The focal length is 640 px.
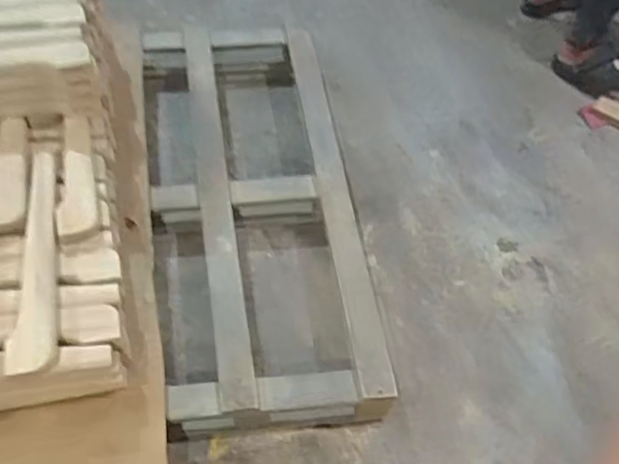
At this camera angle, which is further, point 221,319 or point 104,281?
point 221,319

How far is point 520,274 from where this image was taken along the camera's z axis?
4.461 ft

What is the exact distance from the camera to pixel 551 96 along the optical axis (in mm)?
1679

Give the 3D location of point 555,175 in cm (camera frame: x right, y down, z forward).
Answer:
(56.7, -13.0, 154.7)

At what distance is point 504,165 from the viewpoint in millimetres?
1555

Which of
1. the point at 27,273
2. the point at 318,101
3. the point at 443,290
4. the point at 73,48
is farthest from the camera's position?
the point at 318,101

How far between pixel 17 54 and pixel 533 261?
3.508 ft

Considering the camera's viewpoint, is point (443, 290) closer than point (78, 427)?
No

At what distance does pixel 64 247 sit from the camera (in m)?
0.99

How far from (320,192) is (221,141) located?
303 millimetres

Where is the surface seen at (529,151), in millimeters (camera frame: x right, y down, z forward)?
(522, -190, 1594)

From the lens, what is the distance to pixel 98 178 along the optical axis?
108.4 centimetres

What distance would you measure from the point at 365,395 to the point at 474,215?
545mm

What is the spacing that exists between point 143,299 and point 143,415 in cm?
20.2

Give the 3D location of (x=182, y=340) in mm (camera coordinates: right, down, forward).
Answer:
(-242, 206, 1185)

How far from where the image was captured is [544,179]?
1.54m

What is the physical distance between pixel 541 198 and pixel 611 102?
376 mm

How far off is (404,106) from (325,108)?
0.21 meters

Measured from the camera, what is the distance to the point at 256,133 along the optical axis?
1504 mm

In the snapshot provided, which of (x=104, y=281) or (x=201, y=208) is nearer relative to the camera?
(x=104, y=281)

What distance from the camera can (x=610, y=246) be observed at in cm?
142.7

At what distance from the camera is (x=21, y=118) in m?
1.08

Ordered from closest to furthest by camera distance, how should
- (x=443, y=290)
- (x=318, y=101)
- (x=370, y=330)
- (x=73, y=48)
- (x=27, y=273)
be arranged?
1. (x=27, y=273)
2. (x=73, y=48)
3. (x=370, y=330)
4. (x=443, y=290)
5. (x=318, y=101)
